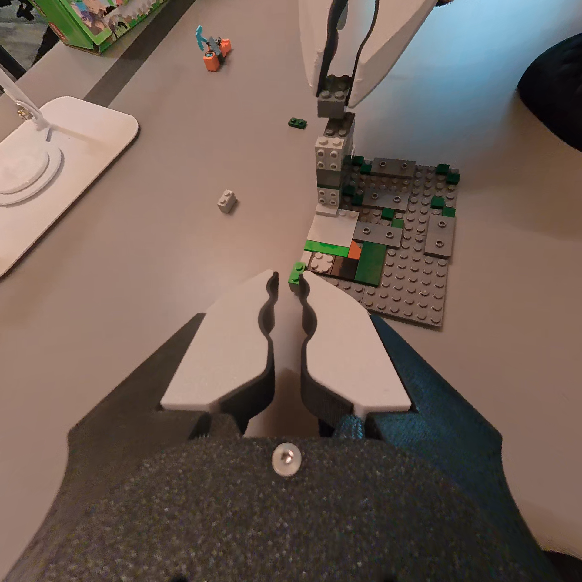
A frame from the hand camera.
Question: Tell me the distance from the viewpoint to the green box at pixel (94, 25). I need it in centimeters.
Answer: around 32.0 centimeters

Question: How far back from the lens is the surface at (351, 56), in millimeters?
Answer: around 262 millimeters

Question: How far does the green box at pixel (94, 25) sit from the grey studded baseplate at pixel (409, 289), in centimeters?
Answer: around 50.9 centimeters

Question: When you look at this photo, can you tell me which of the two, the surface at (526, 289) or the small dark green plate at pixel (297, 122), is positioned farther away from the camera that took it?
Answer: the small dark green plate at pixel (297, 122)

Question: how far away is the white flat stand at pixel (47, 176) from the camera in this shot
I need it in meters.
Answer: around 0.249 meters

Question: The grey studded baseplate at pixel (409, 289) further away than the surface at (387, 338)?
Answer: yes

